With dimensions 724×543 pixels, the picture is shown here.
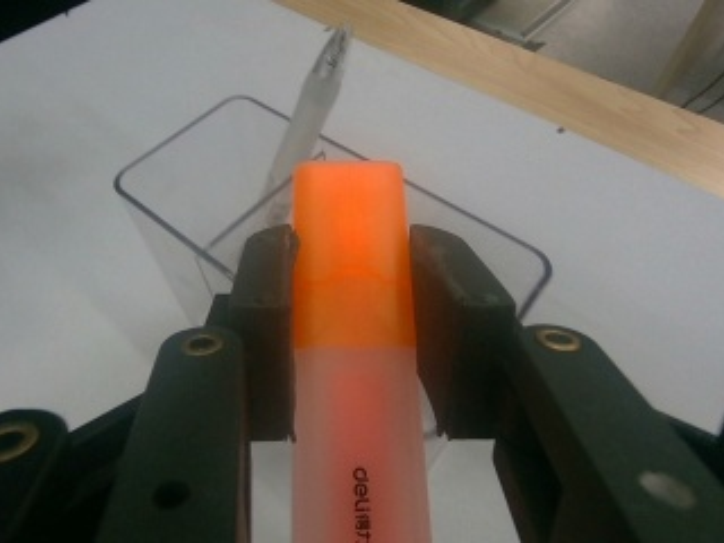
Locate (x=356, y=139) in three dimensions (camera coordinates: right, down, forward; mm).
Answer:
(-4, -86, 322)

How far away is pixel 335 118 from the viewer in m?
0.334

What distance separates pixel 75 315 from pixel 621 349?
10.50 inches

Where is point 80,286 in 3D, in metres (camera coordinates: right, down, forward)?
(-0.150, 0.008, 0.249)

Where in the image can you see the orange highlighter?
[349,261]

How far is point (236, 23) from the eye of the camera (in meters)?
0.402

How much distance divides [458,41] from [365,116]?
150mm

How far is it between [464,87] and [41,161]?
11.52 inches

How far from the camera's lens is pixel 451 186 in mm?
299

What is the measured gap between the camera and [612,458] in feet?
0.175

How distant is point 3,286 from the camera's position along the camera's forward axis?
24.6cm

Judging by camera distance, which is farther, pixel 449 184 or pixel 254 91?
pixel 254 91

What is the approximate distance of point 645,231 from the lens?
0.283 meters

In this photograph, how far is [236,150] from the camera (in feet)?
0.625

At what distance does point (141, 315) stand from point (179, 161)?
0.341 ft

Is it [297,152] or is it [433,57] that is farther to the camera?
[433,57]

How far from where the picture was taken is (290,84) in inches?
13.97

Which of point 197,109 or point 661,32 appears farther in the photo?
point 661,32
